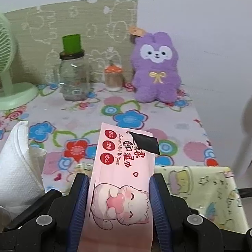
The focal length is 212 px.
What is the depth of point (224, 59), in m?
0.644
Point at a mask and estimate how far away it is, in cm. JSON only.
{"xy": [18, 166], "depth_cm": 10.8}
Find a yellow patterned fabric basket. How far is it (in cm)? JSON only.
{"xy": [210, 183], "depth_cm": 25.2}
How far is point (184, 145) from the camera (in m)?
0.432
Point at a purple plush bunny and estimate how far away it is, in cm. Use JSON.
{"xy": [156, 68], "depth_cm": 56.0}
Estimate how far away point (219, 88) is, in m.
0.708
